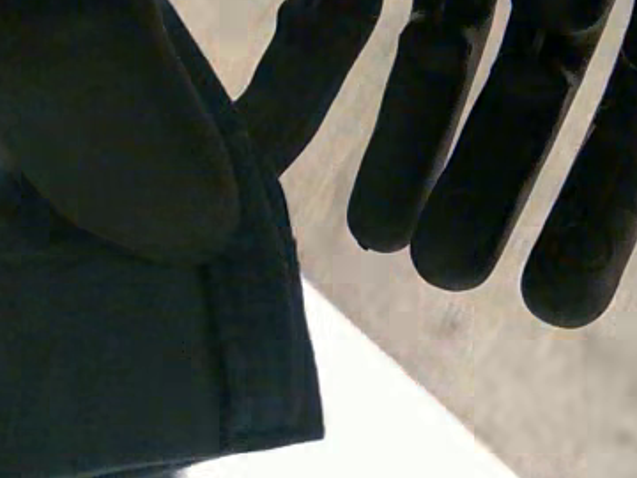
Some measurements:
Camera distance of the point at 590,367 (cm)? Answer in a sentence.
The camera is 66.1cm from the point at 590,367.
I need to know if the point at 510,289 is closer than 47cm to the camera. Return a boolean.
False
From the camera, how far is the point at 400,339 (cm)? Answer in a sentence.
It's 74.9cm away.
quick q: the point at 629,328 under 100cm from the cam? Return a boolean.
True
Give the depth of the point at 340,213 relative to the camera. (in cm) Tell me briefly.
Maybe 77.5cm.
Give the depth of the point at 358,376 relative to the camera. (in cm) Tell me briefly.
Close to 67.8cm.
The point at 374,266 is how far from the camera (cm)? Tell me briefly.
Depth: 76.0cm.
